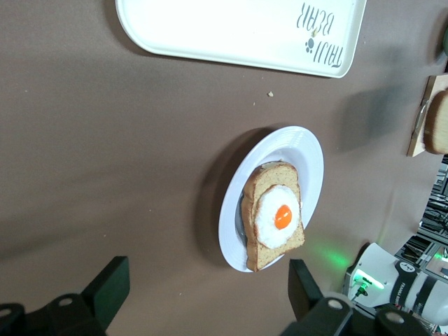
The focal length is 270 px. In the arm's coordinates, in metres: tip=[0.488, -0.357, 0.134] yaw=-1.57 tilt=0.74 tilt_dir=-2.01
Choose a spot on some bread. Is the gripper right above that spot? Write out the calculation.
Bread: pixel (274, 173)
Going straight down, the gripper lands at: (123, 195)
Offset right in the image ≈ 0.200 m
Offset up in the image ≈ -0.025 m, ignoring height (the point only appears above the landing spot because of the viewpoint)
Image right, in the arm's axes = (cos(yaw), sin(yaw)) = (cos(-1.57), sin(-1.57)) = (0.001, -1.000)
Image up, in the arm's axes = (-sin(yaw), cos(yaw)) = (1.000, 0.001)
Move = offset right × image right + offset up × image up = 0.200 × (0.001, -1.000) + (-0.025) × (1.000, 0.001) = (-0.025, -0.200) m
Goal = tip + move = (0.488, -0.357) + (-0.025, -0.200) = (0.463, -0.557) m
Distance to move = √((-0.025)² + (-0.200)²) = 0.202 m
Lined up (within 0.02 m)? 0.202 ≥ 0.02, so no
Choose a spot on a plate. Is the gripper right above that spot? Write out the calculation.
Plate: pixel (292, 145)
Going straight down, the gripper lands at: (123, 195)
Offset right in the image ≈ 0.225 m
Offset up in the image ≈ 0.012 m
Image right, in the arm's axes = (cos(yaw), sin(yaw)) = (cos(-1.57), sin(-1.57)) = (0.001, -1.000)
Image up, in the arm's axes = (-sin(yaw), cos(yaw)) = (1.000, 0.001)
Move = offset right × image right + offset up × image up = 0.225 × (0.001, -1.000) + 0.012 × (1.000, 0.001) = (0.012, -0.225) m
Goal = tip + move = (0.488, -0.357) + (0.012, -0.225) = (0.500, -0.582) m
Distance to move = √(0.012² + (-0.225)²) = 0.225 m
Lined up (within 0.02 m)? 0.225 ≥ 0.02, so no
